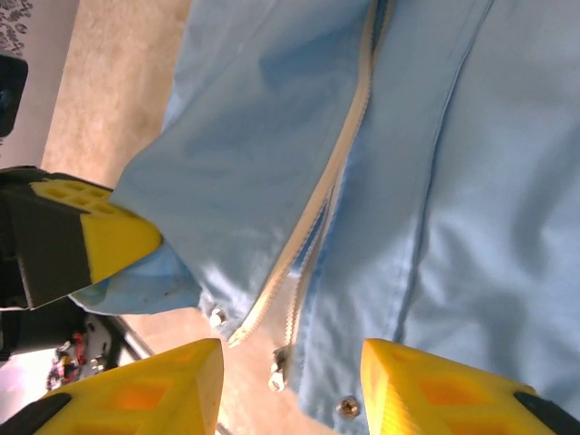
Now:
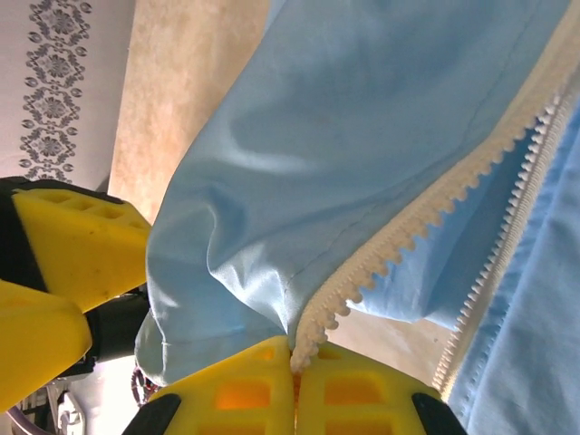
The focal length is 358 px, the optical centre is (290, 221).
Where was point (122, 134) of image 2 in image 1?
[52, 147]
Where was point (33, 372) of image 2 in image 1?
moved
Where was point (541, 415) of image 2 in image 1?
[339, 320]
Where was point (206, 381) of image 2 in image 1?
on the gripper
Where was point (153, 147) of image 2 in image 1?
[83, 158]
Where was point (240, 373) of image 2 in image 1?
on the gripper
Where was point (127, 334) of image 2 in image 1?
[47, 325]
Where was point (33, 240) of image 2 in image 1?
moved
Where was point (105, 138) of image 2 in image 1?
[33, 150]
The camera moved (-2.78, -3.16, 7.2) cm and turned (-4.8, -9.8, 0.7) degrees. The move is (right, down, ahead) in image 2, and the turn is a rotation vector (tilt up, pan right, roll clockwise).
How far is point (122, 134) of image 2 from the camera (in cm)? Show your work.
In image 1: (52, 147)
Lens distortion: small
Corrected for the turn = (52, 147) rotated by (4.8, 9.8, -0.7) degrees = (127, 126)
Parallax in y = 126 - 134 = -8 px, too small to triangulate
Depth ≈ 49.6 cm
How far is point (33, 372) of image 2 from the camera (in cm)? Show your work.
In image 1: it moved, so can't triangulate
Depth ≈ 8.5 cm
